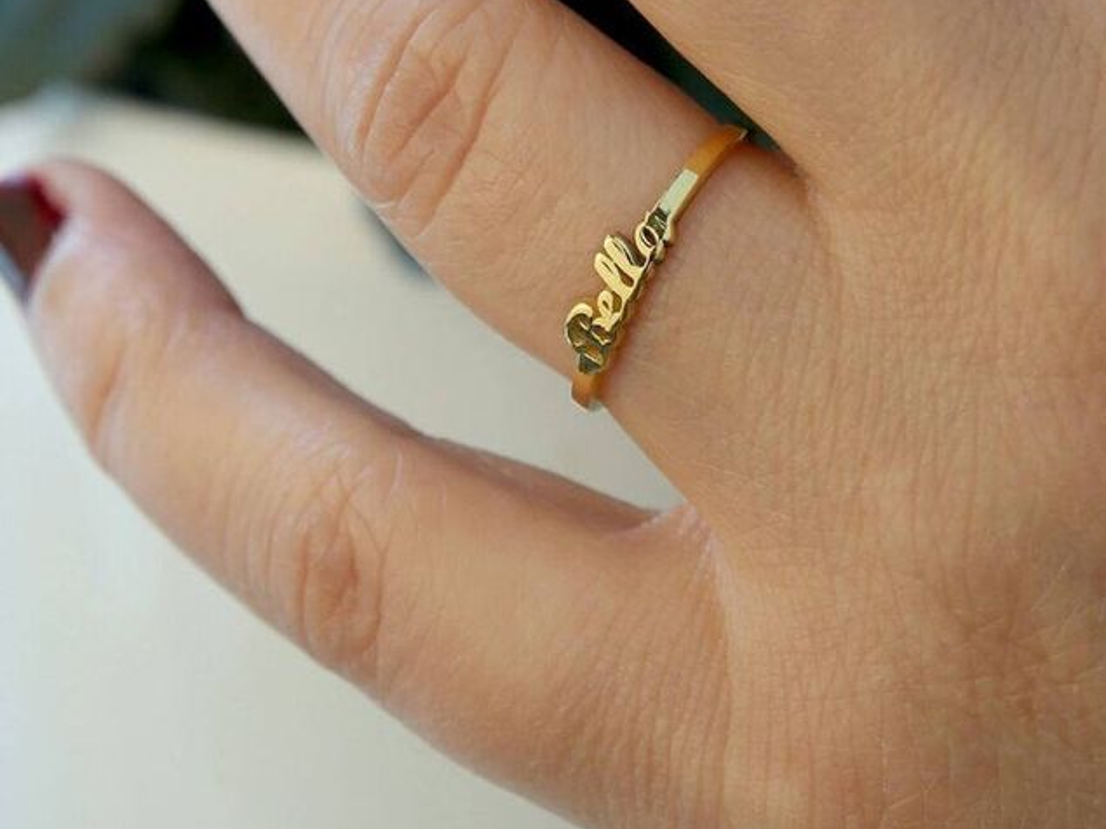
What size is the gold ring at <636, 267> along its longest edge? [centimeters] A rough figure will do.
2 cm
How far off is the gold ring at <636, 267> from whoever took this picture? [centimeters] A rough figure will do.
16 cm
